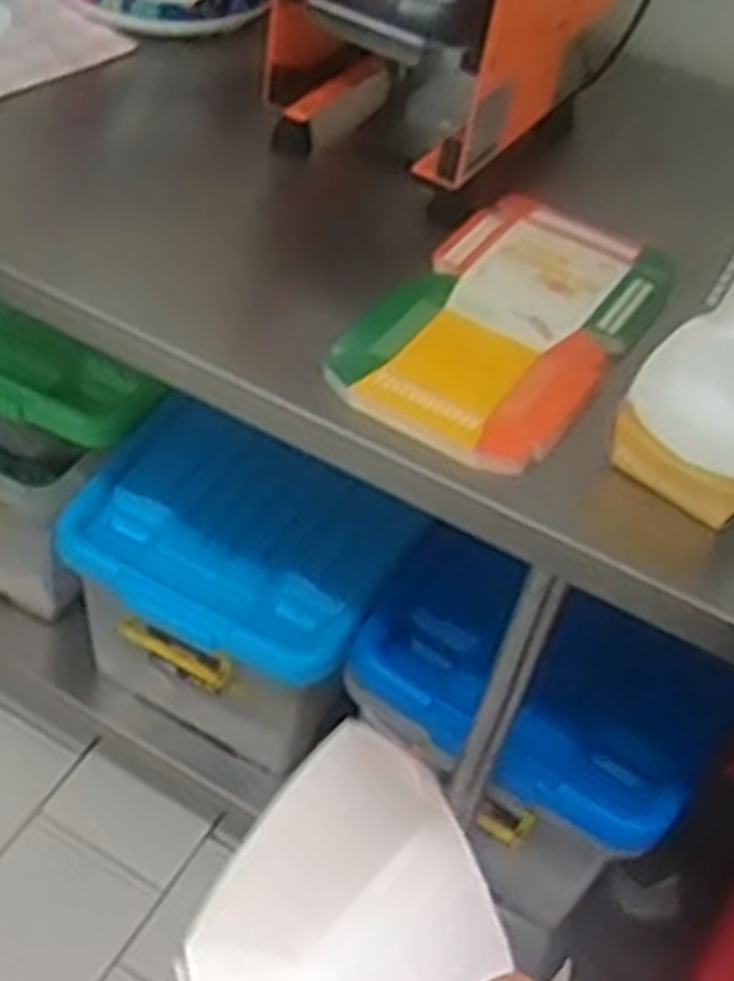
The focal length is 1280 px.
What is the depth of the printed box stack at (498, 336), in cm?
100.6
